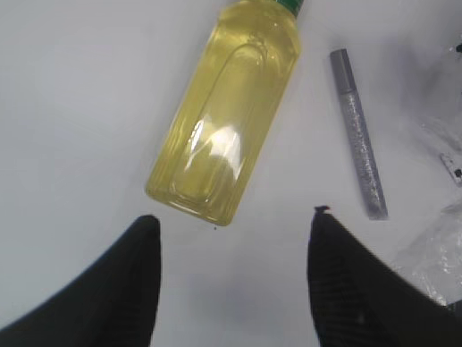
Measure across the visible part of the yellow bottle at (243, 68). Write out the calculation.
Physical size: about 5.7 cm
Opposite edges: (204, 52), (286, 86)
Size in the image = sqrt((286 - 204)^2 + (86 - 52)^2) = 89 px
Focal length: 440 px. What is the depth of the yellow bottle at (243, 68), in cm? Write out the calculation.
Depth = focal length * physical size / size in the image = 440 * 5.7 / 89 = 28.2 cm
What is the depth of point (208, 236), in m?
0.320
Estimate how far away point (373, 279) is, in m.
0.085
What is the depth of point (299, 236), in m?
0.327
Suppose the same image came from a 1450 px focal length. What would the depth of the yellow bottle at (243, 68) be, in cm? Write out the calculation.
Depth = focal length * physical size / size in the image = 1450 * 5.7 / 89 = 92.9 cm
